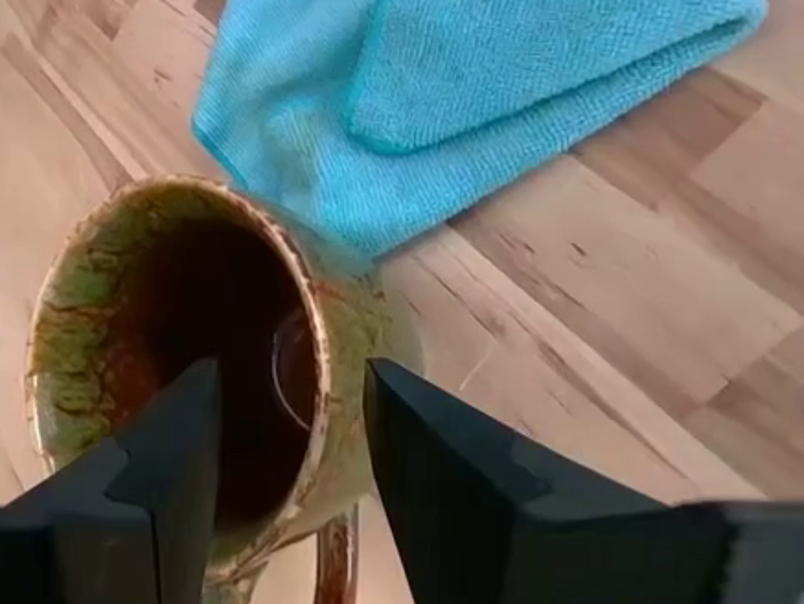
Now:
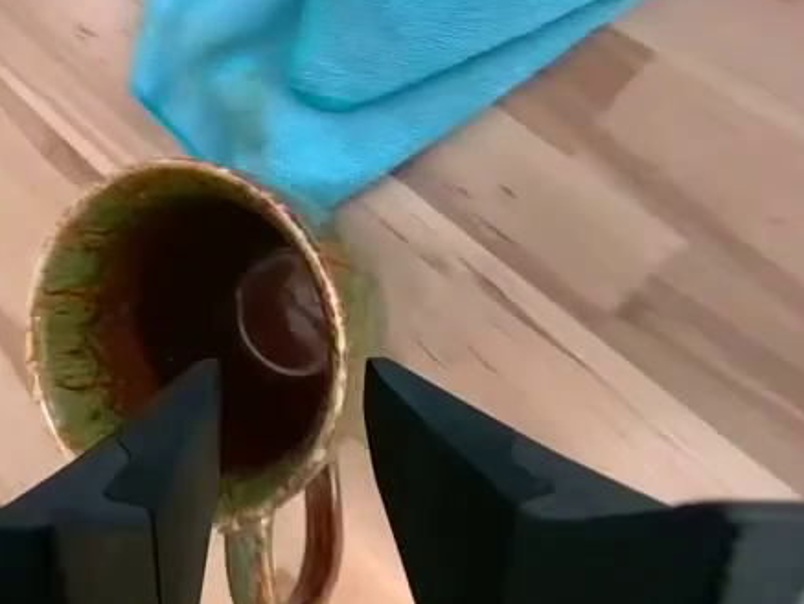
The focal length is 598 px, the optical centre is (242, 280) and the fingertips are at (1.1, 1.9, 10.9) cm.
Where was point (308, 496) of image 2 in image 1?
[319, 551]
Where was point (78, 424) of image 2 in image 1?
[68, 447]
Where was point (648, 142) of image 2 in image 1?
[758, 198]
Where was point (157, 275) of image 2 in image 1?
[179, 307]
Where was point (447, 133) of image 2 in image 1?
[511, 182]
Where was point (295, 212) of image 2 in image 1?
[292, 236]
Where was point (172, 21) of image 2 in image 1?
[235, 61]
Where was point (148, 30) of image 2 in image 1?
[212, 70]
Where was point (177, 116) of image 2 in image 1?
[235, 157]
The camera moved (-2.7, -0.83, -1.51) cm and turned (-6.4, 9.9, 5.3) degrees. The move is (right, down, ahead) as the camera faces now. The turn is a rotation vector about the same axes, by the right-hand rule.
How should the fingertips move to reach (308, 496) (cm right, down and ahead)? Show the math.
In image 1: (319, 551)
Lens distortion: small
Without the rotation = (319, 551) rotated by (6.4, -9.9, -5.3) degrees = (235, 469)
Parallax in x = 235 − 308 = -73 px
Pixels from centre = 235 − 242 = -7 px
Depth = (focal length × move right − pixels from centre × move ahead) / parallax = (598 × (-2.7) − (-7) × (-1.51)) / (-73) = (-1614.6 − 10.57) / (-73) = -1625.17 / (-73) = 22.3 cm
Right of the camera = (x − centre x) × depth / focal length = (308 − 242) × 22.3 / 598 = 2.5 cm
Down from the camera = (y − centre y) × depth / focal length = (496 − 280) × 22.3 / 598 = 8.1 cm
Offset = (right, down, depth) − fingertips = (2.5, 8.1, 22.3) − (1.1, 1.9, 10.9) = (1.4, 6.2, 11.4) cm
Would closing now pinch that exact spot? no
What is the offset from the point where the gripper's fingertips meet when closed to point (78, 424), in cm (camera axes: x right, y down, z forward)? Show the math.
In image 1: (68, 447)
Lens distortion: small
Without the rotation = (68, 447) rotated by (6.4, -9.9, -5.3) degrees = (-30, 406)
Parallax in x = -30 − 78 = -108 px
Pixels from centre = -30 − 242 = -272 px
Depth = (focal length × move right − pixels from centre × move ahead) / parallax = (598 × (-2.7) − (-272) × (-1.51)) / (-108) = (-1614.6 − 410.72) / (-108) = -2025.32 / (-108) = 18.8 cm
Right of the camera = (x − centre x) × depth / focal length = (78 − 242) × 18.8 / 598 = -5.2 cm
Down from the camera = (y − centre y) × depth / focal length = (424 − 280) × 18.8 / 598 = 4.5 cm
Offset = (right, down, depth) − fingertips = (-5.2, 4.5, 18.8) − (1.1, 1.9, 10.9) = (-6.3, 2.6, 7.9) cm
Would closing now pinch that exact spot? no
